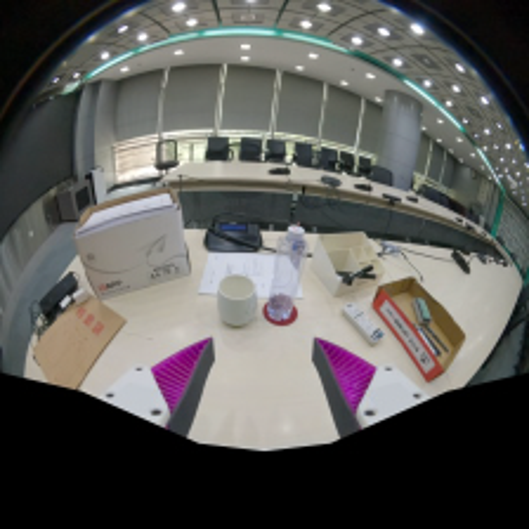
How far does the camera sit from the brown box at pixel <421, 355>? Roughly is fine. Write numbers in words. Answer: thirty-eight centimetres
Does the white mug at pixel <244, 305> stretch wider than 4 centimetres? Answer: yes
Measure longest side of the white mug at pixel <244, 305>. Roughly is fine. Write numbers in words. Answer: eleven centimetres
